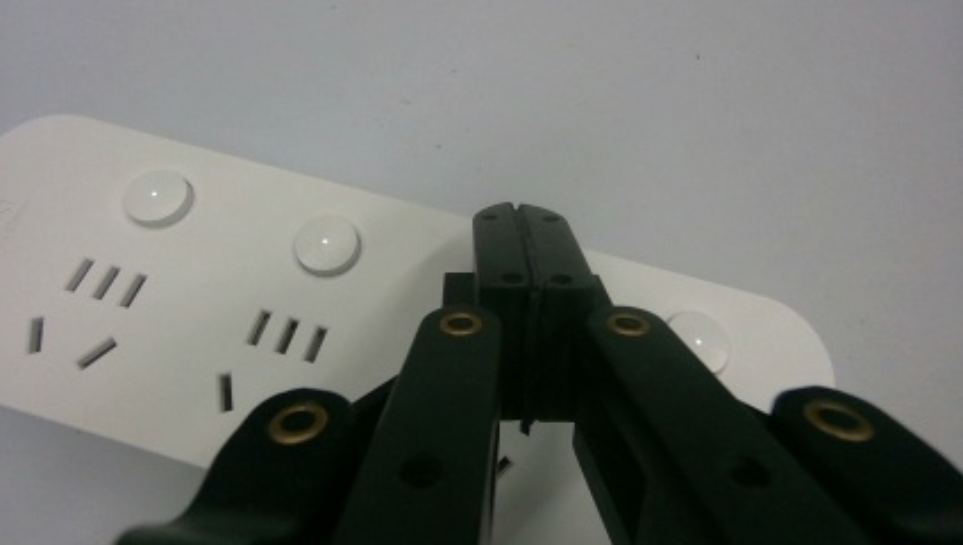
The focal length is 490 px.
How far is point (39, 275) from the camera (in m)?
0.107
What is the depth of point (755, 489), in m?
0.049
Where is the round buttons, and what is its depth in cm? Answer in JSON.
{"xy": [330, 241], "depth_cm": 11.2}
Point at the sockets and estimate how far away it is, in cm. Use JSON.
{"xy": [107, 307], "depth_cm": 10.4}
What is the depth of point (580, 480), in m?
0.095
